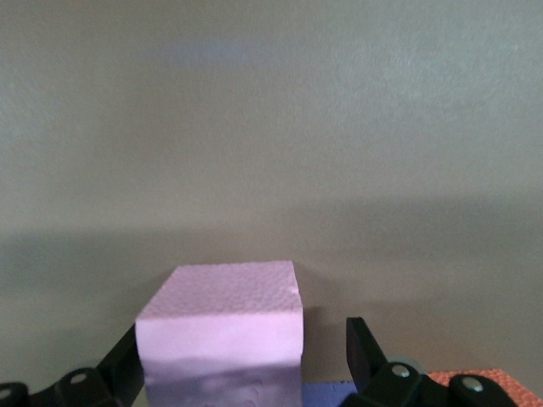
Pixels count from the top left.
How far is the fingertip position from the pink block at (219,332)? Reply in plain English. 5.5 centimetres away.
